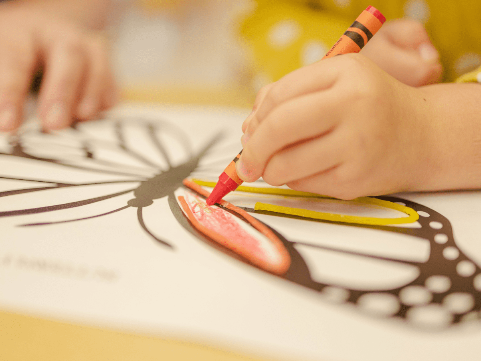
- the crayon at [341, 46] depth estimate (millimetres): 151
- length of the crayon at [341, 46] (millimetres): 88
